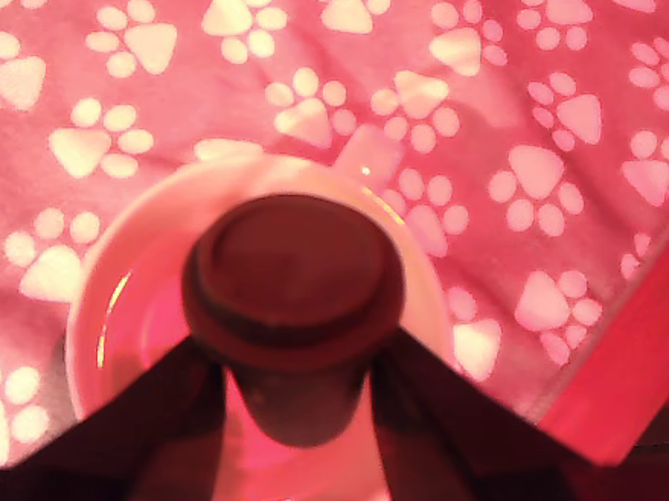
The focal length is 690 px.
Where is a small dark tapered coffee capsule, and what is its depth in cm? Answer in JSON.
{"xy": [294, 280], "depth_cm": 10.2}
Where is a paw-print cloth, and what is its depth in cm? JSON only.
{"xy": [43, 8], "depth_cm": 24.9}
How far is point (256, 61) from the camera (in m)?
0.254
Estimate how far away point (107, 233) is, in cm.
14.8
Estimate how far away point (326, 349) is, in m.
0.099
